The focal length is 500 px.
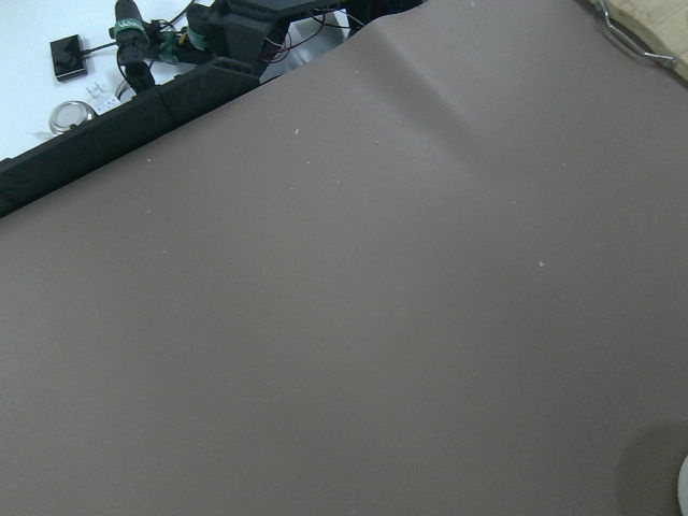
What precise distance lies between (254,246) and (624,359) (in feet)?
1.164

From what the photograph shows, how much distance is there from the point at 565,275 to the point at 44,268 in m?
0.503

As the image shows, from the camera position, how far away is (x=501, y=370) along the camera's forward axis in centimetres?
44.2

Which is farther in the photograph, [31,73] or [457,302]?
[31,73]

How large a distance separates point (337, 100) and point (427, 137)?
0.357 feet

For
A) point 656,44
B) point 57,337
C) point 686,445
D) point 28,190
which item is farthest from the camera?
point 656,44

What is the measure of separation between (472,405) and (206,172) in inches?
13.66

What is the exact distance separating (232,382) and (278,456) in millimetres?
75

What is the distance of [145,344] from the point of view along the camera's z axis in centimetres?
45.7

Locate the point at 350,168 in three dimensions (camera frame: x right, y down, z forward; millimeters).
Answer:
(7, -97, 522)

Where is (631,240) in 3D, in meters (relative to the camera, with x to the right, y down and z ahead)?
(0.279, -0.020, 0.485)

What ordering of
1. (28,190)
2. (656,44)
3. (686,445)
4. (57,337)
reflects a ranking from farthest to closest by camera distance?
(656,44) → (28,190) → (57,337) → (686,445)

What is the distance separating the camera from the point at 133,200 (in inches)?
20.19

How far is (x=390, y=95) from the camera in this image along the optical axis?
1.821 ft

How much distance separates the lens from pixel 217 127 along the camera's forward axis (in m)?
0.544

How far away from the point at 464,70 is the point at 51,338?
509 mm

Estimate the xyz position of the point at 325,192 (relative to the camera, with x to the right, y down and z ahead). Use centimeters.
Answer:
(-2.0, -7.0, 51.2)

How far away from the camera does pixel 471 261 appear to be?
481 mm

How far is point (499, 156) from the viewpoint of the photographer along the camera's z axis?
1.716 feet

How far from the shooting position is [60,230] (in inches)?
19.74

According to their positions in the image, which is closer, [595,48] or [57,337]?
[57,337]

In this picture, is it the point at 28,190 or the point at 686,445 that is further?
the point at 28,190

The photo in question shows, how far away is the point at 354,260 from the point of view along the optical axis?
0.483 meters
